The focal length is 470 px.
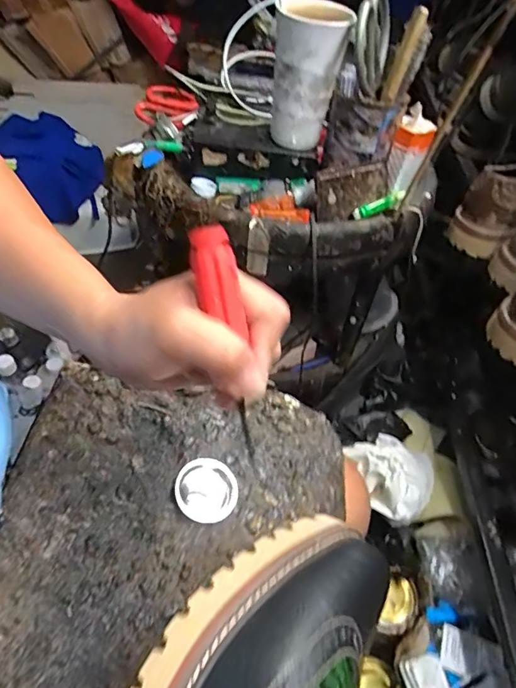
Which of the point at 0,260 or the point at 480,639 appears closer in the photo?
the point at 0,260

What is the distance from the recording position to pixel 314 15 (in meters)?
0.454

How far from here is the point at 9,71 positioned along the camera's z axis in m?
1.356

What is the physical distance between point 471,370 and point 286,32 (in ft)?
2.022

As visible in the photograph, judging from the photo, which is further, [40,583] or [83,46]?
[83,46]

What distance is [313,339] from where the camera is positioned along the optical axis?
2.498 feet

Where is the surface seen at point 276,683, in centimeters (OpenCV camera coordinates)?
(0.8, 13.8, 18.9)

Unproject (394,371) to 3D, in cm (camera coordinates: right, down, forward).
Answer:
(25.0, 5.0, 85.6)

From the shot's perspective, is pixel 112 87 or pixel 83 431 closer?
pixel 83 431

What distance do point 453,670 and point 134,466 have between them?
0.526 metres

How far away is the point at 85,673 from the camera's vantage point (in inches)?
10.46

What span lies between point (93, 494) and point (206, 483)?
0.082m

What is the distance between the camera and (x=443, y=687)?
22.81 inches

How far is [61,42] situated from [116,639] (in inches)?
59.87

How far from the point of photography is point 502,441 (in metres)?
0.700

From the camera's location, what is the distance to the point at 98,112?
1.394 metres

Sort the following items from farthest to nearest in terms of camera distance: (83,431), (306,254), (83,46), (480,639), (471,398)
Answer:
1. (83,46)
2. (471,398)
3. (480,639)
4. (306,254)
5. (83,431)

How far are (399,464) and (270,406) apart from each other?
370 mm

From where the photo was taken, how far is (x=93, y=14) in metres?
1.259

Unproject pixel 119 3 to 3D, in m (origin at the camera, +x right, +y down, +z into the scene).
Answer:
(-0.357, -0.881, 1.206)

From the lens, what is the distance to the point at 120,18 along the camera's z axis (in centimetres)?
124.8

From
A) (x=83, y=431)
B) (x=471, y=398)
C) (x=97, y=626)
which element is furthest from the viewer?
(x=471, y=398)

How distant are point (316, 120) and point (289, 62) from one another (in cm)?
7.1
